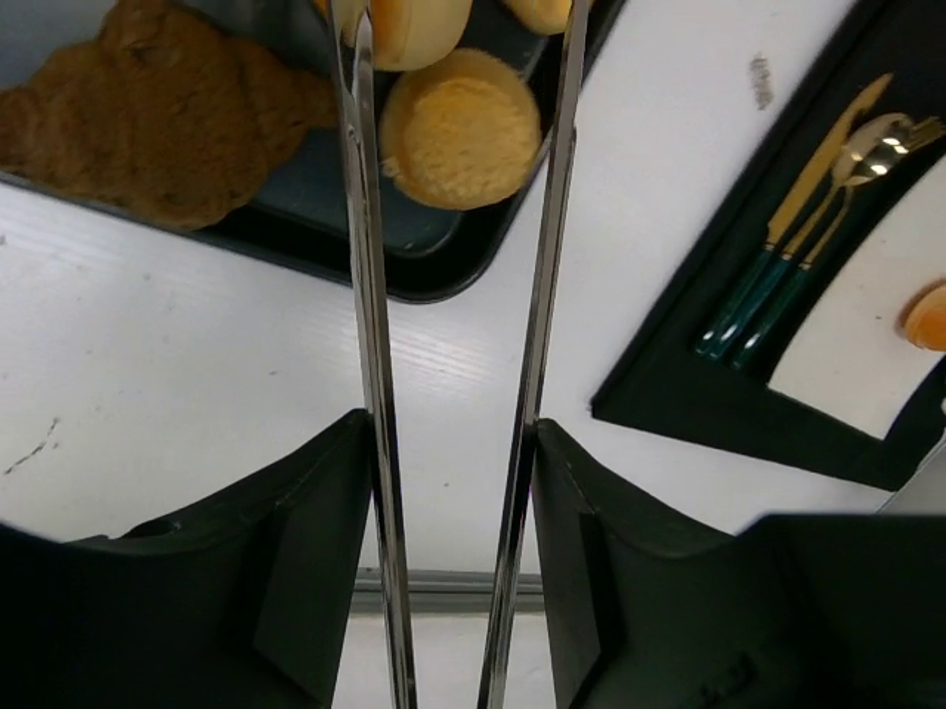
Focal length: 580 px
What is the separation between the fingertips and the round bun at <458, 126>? 13.6 cm
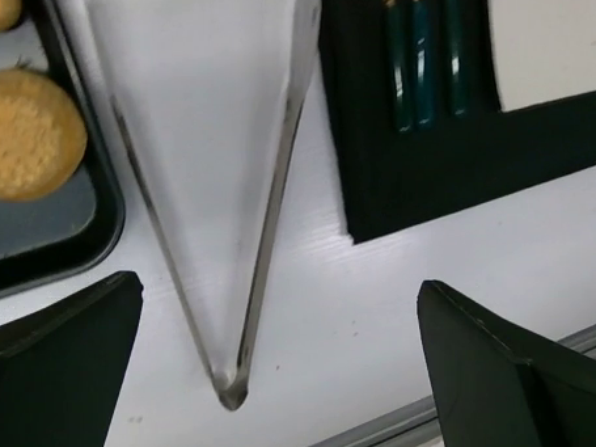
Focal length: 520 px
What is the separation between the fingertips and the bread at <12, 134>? 17.4 cm
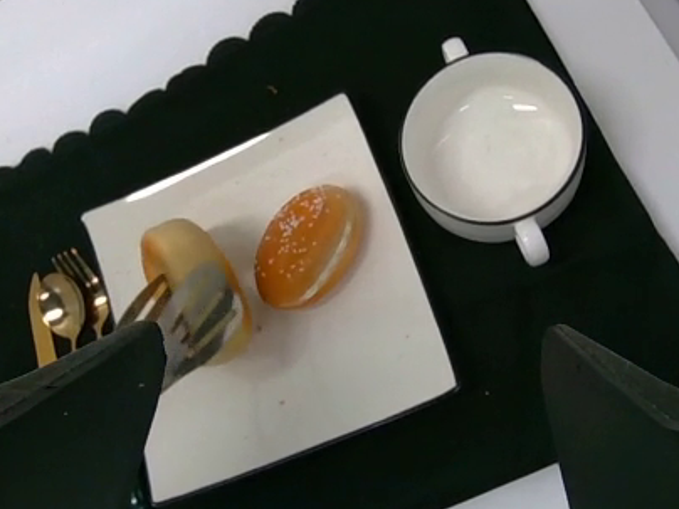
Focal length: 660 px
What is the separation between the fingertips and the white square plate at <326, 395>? 27.0 cm
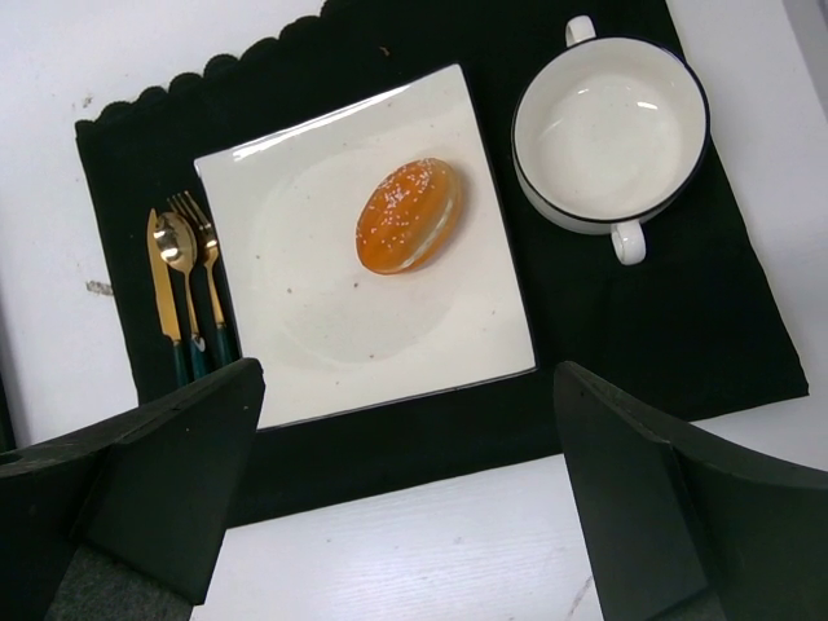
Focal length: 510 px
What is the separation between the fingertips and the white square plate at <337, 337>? 22.5 cm
